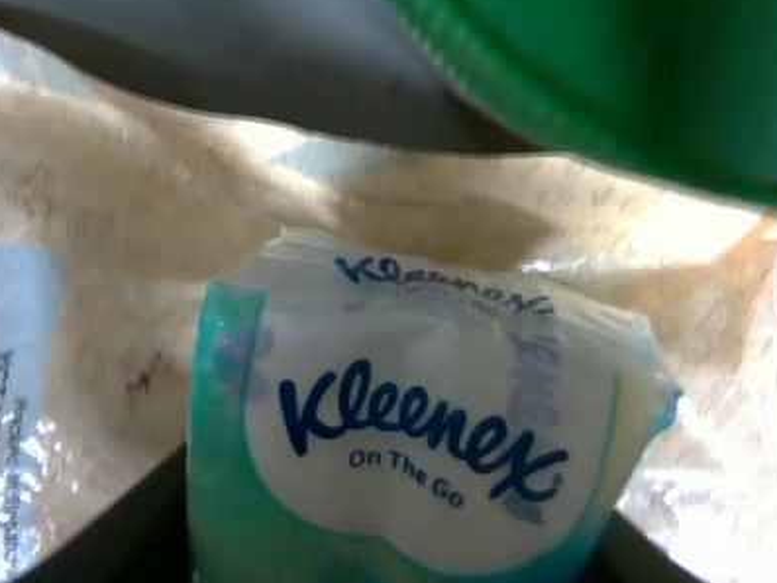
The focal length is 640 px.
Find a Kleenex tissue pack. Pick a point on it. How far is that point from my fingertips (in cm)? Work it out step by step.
Where the fingertips would meet: at (360, 472), depth ≈ 9.5 cm
Kleenex tissue pack: at (432, 401), depth ≈ 6.4 cm
Forward = object depth - fingertip depth = 6.4 - 9.5 = -3.1 cm
Right of the fingertips ≈ 0.8 cm
Down from the fingertips ≈ -1.8 cm
Straight-line distance = √(forward² + right² + down²) = √((-3.1)² + 0.8² + (-1.8)²) = 3.7 cm
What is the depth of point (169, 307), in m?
0.10
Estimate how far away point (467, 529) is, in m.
0.06
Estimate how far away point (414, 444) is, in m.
0.06
